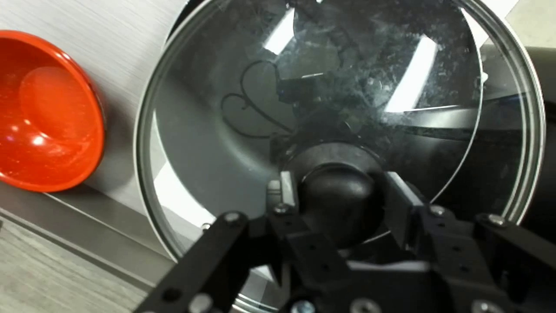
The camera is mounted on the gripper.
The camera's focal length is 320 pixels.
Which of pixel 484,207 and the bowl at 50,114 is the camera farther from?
the bowl at 50,114

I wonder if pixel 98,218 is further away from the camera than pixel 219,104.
yes

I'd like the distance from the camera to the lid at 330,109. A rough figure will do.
174 mm

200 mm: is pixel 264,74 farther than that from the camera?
no

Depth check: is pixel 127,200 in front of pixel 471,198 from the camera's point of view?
no

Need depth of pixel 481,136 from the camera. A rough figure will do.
181 mm

